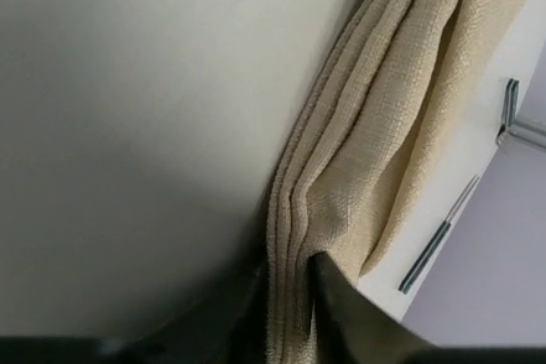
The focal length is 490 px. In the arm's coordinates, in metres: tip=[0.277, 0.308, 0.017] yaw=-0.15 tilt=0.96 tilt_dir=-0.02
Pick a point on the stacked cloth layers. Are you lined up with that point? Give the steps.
Stacked cloth layers: pixel (379, 115)
Where the gripper would land if lowered straight down: (274, 261)
Gap right in the picture ≈ 0.019 m
Gap up in the picture ≈ 0.050 m
Picture right, in the arm's axes = (cos(yaw), sin(yaw)) = (cos(-0.15), sin(-0.15)) = (0.989, -0.149)
Picture up, in the arm's axes = (-sin(yaw), cos(yaw)) = (0.149, 0.989)
Move = gap right × picture right + gap up × picture up = 0.019 × (0.989, -0.149) + 0.050 × (0.149, 0.989) = (0.026, 0.047) m
Goal = tip + move = (0.277, 0.308) + (0.026, 0.047) = (0.303, 0.355) m
Distance to move = √(0.026² + 0.047²) = 0.054 m
Lined up (within 0.02 m)? 0.054 ≥ 0.02, so no
